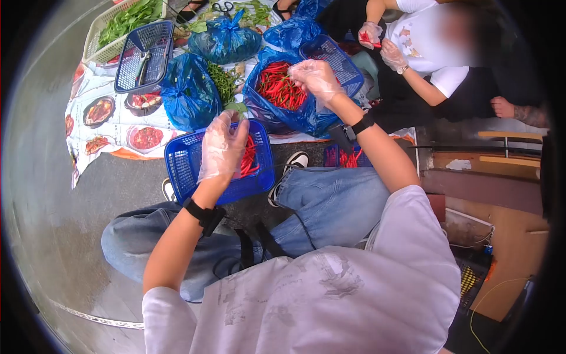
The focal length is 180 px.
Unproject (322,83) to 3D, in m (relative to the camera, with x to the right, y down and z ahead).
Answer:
(0.093, -0.191, 0.327)

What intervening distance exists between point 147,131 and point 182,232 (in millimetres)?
605

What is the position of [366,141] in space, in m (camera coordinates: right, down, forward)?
(0.180, -0.072, 0.329)

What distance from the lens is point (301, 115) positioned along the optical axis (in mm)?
709

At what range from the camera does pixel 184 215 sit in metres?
0.29

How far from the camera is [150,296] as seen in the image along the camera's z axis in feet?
0.62

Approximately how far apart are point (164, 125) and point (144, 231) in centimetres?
52.4

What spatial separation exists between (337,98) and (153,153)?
710 mm

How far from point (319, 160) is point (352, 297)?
74.4 centimetres

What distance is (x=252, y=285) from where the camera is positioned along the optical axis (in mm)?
270

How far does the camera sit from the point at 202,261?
355 mm

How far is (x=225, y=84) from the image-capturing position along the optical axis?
68.6 cm

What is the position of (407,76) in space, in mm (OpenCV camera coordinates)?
(502, -389, 480)

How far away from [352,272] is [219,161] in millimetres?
298

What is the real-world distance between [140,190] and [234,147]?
60.4cm

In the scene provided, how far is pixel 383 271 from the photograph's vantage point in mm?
201

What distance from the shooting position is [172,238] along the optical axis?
0.861 ft

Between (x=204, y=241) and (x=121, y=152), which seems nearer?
(x=204, y=241)

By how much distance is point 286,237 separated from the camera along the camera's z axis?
470 millimetres
